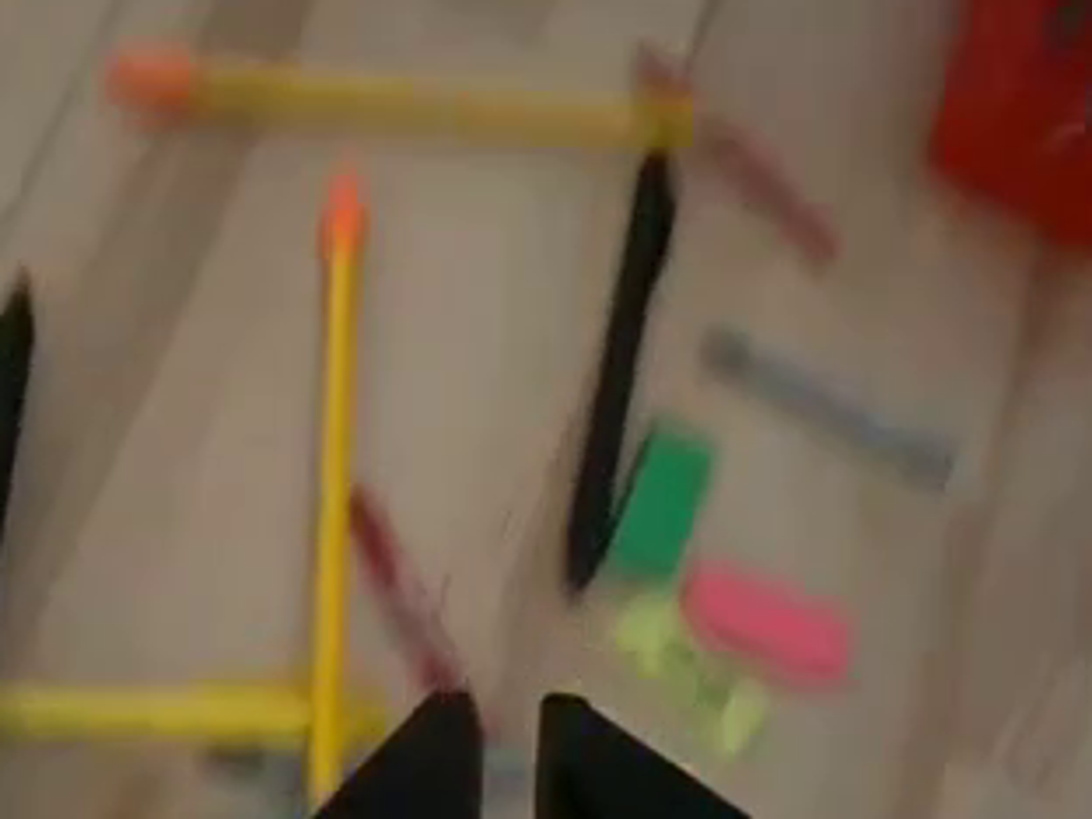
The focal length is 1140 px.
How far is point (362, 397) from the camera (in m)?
0.310
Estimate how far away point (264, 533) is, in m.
0.295
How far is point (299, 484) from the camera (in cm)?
30.1
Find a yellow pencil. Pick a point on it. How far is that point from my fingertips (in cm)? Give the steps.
Where the fingertips would meet: at (525, 762), depth ≈ 11.0 cm
Yellow pencil: at (169, 82), depth ≈ 30.6 cm
Forward = object depth − fingertip depth = 30.6 − 11.0 = 19.6 cm
Right of the fingertips ≈ -7.8 cm
Down from the fingertips ≈ -15.0 cm
Straight-line distance = √(forward² + right² + down²) = √(19.6² + (-7.8)² + (-15.0)²) = 25.9 cm
